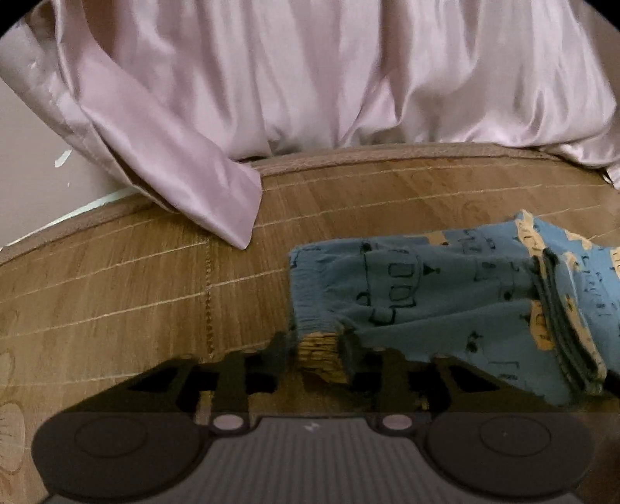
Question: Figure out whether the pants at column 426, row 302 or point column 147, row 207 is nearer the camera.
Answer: The pants at column 426, row 302

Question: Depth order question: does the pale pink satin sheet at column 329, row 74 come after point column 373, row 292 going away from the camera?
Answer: Yes

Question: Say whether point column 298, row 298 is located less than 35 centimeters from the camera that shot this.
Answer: Yes

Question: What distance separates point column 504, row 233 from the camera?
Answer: Approximately 23.2 centimeters

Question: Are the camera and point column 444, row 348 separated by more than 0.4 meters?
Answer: No

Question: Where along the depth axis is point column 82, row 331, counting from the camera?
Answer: Approximately 18.0 centimeters

